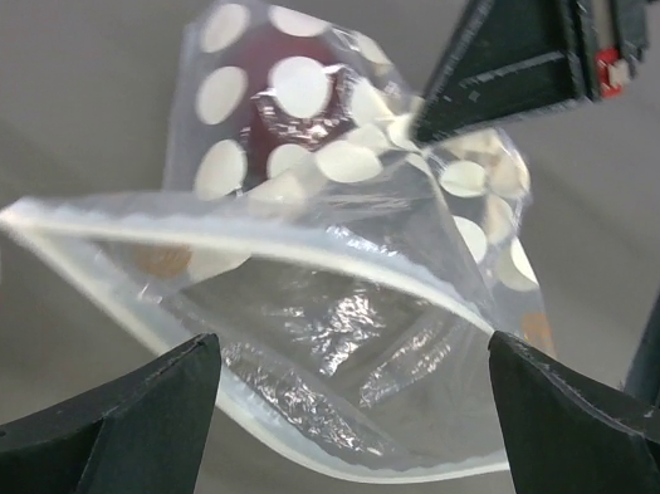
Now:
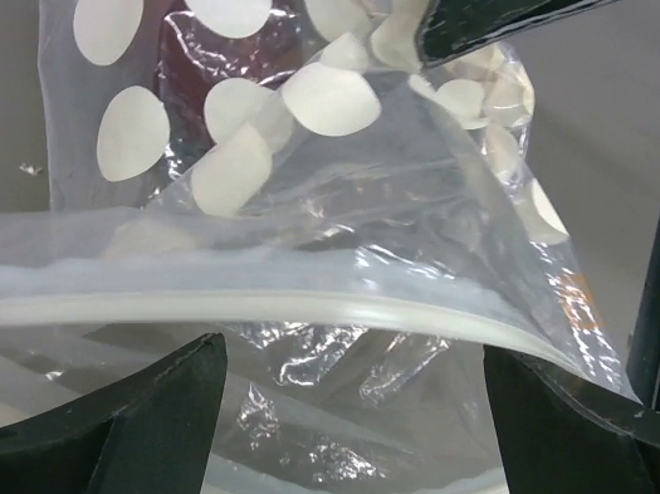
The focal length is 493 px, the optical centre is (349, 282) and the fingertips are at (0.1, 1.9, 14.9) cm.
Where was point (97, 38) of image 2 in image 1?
[210, 106]
